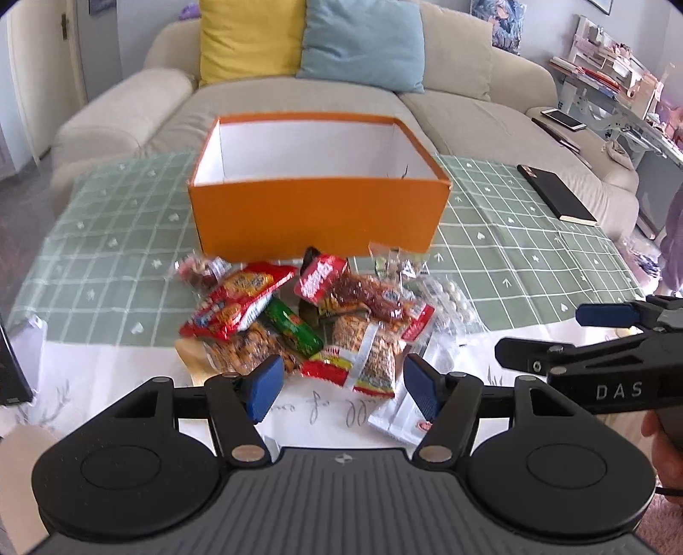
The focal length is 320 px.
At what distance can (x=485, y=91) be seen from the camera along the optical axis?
1.05 m

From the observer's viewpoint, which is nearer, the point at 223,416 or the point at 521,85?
the point at 223,416

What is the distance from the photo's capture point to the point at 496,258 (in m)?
0.45

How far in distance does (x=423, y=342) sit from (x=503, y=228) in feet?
0.99

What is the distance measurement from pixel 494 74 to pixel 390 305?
1.40 m

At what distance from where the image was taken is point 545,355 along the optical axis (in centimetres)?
13.0

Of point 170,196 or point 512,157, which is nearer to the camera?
point 170,196

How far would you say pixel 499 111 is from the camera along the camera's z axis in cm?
99.1

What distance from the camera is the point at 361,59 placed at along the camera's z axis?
0.88 meters

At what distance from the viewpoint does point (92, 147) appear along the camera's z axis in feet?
1.85

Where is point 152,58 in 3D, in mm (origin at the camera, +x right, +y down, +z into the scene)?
(-769, -915, 864)

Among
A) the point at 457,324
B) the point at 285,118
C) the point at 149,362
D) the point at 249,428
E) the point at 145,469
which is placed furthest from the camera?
the point at 285,118

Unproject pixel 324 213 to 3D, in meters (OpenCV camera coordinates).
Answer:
(-0.021, -0.080, 0.346)

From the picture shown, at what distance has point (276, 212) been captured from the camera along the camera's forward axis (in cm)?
33.2

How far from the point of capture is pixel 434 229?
0.40 meters

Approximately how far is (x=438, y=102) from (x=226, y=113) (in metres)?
0.68

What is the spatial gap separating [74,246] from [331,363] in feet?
1.47

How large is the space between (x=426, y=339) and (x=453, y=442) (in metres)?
0.27

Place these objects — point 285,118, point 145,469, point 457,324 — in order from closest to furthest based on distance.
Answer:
point 145,469
point 457,324
point 285,118

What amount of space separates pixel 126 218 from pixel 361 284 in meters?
0.39

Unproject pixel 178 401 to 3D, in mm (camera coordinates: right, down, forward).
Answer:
(-51, 36, 85)

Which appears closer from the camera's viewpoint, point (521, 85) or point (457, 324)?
point (457, 324)

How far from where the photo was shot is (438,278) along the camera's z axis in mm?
402
